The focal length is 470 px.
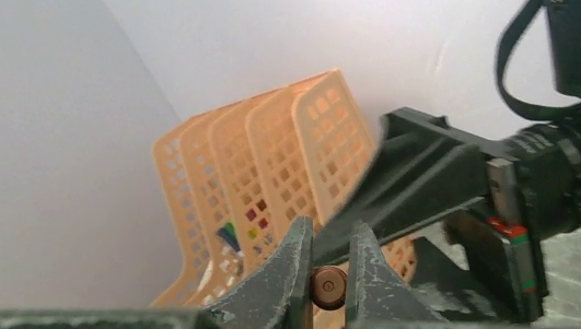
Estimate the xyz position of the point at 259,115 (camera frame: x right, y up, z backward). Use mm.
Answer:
(-32, 55, -545)

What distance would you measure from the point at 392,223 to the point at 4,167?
1.955 ft

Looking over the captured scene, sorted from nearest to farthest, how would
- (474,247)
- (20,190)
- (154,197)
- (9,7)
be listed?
(474,247), (20,190), (9,7), (154,197)

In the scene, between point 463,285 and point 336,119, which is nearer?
point 463,285

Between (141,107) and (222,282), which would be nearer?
(222,282)

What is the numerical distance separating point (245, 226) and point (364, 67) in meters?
0.28

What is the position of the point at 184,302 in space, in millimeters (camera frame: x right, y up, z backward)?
(-149, -199, -703)

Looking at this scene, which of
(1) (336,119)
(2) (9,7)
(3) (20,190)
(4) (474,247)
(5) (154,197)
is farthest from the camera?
(5) (154,197)

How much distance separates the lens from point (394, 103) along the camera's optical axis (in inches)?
26.91

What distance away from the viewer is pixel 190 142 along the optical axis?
665 millimetres

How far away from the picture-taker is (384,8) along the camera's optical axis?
62.1 centimetres

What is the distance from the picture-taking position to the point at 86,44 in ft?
2.50

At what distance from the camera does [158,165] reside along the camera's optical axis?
2.371 ft

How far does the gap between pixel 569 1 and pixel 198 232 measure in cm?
63.4

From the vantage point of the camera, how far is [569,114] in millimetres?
223

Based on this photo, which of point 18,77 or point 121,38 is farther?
point 121,38

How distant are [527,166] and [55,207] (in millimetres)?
623

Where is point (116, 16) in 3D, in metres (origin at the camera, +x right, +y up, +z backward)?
(-0.273, 0.236, -0.808)

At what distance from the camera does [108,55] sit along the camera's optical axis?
79.1 centimetres

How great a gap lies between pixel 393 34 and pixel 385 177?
1.549 feet

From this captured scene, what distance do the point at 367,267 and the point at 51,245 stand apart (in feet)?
2.10

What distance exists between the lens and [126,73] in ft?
2.65

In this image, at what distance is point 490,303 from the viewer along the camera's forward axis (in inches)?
8.05
